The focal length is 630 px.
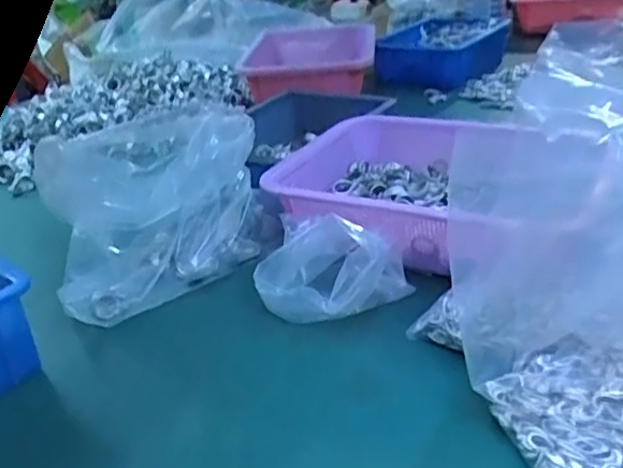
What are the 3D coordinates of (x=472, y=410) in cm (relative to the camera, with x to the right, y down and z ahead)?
(10.8, 11.8, 42.3)

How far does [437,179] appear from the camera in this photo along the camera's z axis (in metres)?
0.68

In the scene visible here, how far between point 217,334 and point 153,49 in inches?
40.06

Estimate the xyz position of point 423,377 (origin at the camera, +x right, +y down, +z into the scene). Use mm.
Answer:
(84, 107, 470)

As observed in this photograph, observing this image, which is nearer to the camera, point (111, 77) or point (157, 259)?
point (157, 259)

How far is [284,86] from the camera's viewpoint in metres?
1.11

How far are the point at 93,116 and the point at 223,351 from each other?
23.38 inches

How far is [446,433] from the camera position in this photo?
0.42m

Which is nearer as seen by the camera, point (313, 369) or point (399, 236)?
point (313, 369)

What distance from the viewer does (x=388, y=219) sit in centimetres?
55.0

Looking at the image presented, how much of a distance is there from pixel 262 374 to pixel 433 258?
18.4 cm

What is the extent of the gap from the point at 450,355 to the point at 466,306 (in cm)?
4.1

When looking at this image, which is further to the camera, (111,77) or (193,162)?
(111,77)

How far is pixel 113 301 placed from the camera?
578 mm

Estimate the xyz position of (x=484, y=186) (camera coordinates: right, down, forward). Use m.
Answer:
(0.182, -0.050, 0.663)

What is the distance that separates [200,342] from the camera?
533 mm

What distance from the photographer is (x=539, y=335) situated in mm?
448

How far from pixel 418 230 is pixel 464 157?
0.16 metres

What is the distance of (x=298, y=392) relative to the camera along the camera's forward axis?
1.547 feet

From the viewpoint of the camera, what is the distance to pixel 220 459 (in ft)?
1.36

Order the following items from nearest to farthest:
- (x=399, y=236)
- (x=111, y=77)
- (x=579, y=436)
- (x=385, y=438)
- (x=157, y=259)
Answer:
(x=579, y=436), (x=385, y=438), (x=399, y=236), (x=157, y=259), (x=111, y=77)

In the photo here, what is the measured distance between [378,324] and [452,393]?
99 millimetres

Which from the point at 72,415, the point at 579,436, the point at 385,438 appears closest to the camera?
the point at 579,436
